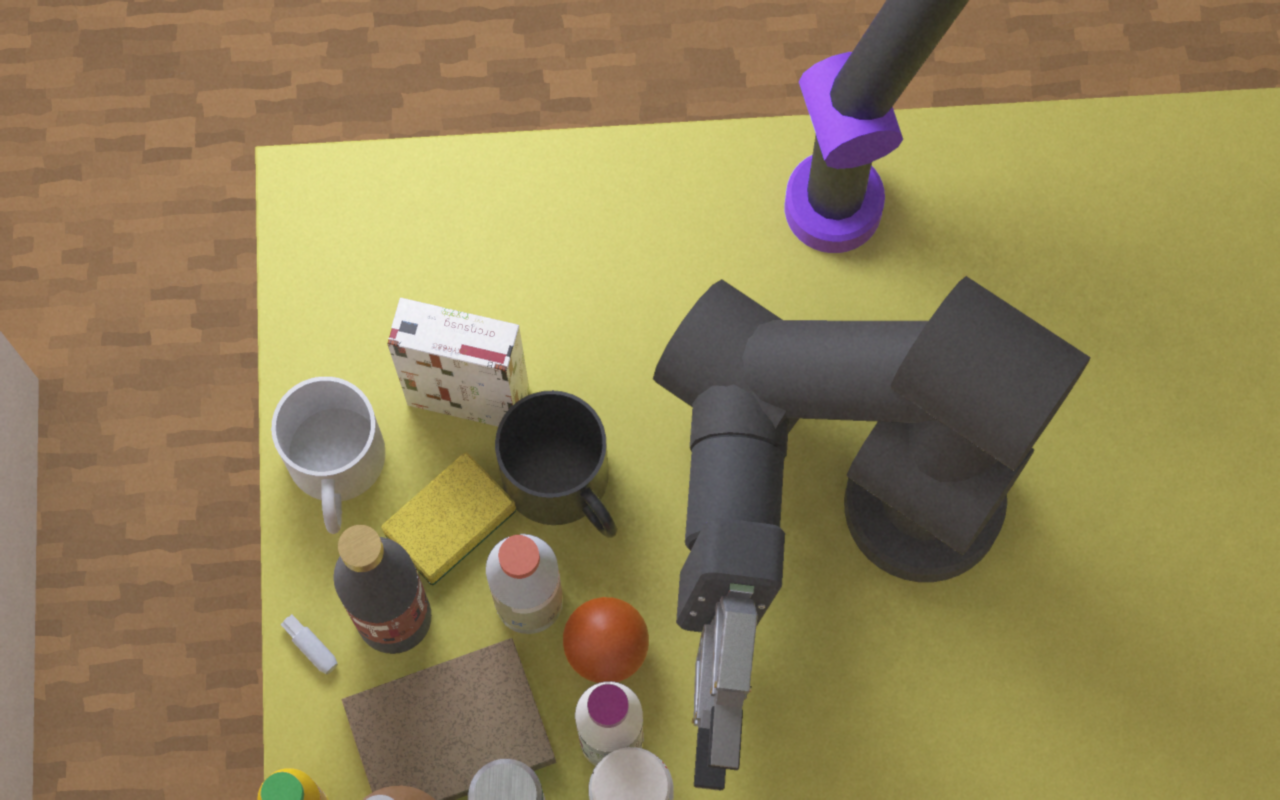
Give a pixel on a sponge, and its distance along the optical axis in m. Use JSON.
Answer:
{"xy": [449, 518], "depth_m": 1.915}

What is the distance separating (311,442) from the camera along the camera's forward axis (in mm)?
1957

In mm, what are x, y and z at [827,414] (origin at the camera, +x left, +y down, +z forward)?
(-138, 11, 1797)

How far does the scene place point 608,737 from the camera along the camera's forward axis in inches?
69.64

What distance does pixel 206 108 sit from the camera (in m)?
2.709

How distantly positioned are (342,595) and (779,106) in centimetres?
110.7

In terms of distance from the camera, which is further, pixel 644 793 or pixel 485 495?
pixel 485 495

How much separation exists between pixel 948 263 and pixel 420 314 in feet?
1.499

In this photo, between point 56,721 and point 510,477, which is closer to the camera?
point 510,477

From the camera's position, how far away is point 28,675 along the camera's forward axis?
249.5cm

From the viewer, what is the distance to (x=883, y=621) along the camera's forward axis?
191.4cm

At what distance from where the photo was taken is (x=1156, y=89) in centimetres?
270.8

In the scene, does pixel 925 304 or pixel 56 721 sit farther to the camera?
pixel 56 721

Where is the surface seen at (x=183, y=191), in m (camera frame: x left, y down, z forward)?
(0.502, -0.229, 2.680)

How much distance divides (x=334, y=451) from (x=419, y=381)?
0.360ft

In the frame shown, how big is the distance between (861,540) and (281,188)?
56.5 centimetres

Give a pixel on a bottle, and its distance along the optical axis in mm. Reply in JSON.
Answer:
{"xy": [525, 583], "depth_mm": 1794}

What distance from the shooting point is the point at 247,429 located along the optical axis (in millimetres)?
2597

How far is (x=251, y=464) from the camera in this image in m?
2.586
